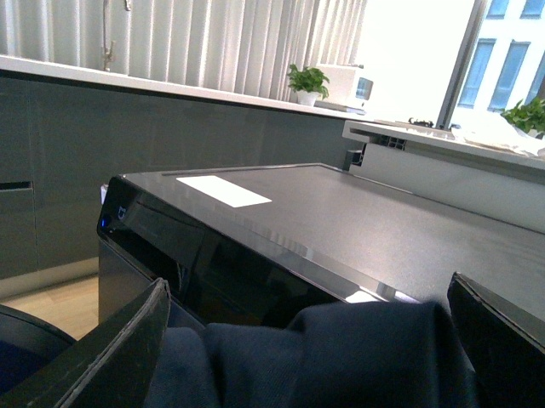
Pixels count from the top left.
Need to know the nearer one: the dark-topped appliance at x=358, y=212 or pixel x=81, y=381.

pixel x=81, y=381

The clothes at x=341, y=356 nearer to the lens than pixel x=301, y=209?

Yes

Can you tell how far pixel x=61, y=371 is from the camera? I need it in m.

0.065

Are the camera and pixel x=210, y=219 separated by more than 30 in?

No

